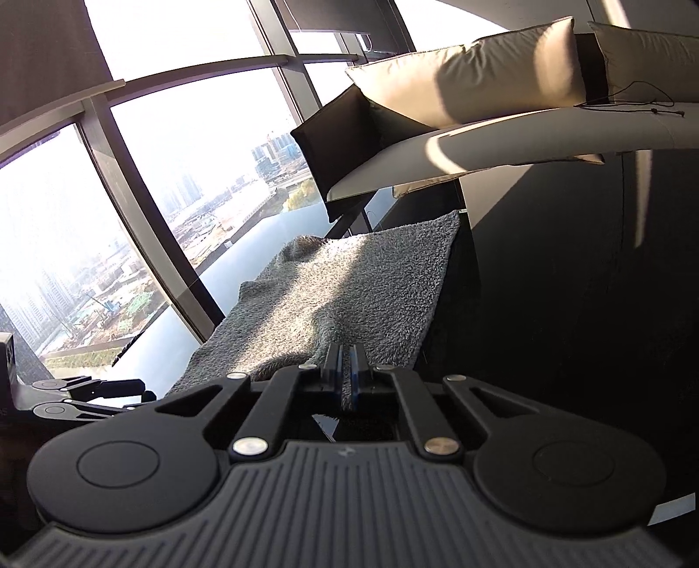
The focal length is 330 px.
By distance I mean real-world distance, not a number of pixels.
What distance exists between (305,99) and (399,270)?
221.2cm

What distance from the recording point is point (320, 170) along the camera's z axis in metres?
0.898

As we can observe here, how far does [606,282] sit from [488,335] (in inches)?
4.30

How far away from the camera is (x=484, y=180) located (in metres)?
0.427

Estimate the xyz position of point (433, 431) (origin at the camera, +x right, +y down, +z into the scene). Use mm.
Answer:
(18, 32, 62)

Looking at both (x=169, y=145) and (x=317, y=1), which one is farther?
(x=317, y=1)

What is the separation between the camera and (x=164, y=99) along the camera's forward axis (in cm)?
120.7

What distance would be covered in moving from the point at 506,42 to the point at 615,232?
111.5cm

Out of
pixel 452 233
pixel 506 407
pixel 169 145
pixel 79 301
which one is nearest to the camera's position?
pixel 506 407

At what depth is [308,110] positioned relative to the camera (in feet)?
6.916

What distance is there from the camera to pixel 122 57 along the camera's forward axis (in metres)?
0.914

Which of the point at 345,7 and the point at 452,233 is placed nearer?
the point at 452,233

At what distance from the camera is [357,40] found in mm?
3007

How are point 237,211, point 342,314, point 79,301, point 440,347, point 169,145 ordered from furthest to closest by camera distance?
point 237,211
point 169,145
point 79,301
point 342,314
point 440,347

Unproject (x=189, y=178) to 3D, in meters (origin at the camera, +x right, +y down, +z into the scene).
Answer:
(-0.757, -0.476, 1.351)

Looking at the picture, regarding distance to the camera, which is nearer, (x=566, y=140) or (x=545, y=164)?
(x=545, y=164)

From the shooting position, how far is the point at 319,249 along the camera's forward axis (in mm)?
418

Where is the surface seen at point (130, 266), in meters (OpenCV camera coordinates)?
(-0.898, -0.055, 1.112)

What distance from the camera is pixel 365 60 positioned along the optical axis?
317.6 cm

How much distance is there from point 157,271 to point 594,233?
1.326m

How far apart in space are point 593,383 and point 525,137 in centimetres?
74.6

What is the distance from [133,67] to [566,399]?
5.692 feet

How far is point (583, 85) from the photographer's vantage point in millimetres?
865
